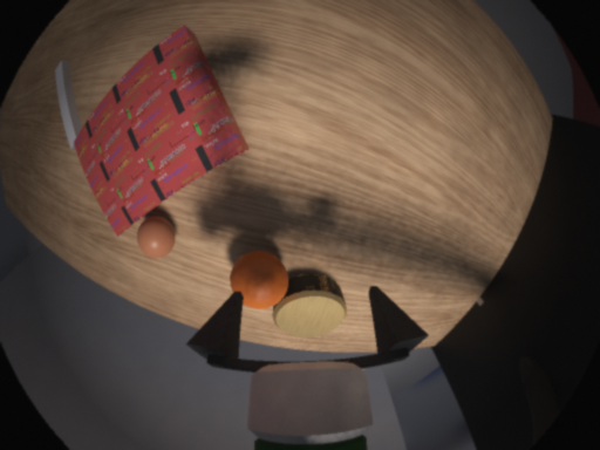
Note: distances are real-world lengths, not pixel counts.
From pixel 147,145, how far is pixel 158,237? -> 0.08 metres
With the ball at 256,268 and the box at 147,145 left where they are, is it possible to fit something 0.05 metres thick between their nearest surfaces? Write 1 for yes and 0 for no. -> 1
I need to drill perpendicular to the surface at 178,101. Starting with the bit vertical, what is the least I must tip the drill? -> 0°
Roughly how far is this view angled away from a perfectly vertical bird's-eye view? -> 26°
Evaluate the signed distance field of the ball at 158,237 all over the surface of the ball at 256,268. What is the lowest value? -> 0.07 metres
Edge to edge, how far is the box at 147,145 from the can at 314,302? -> 0.14 metres
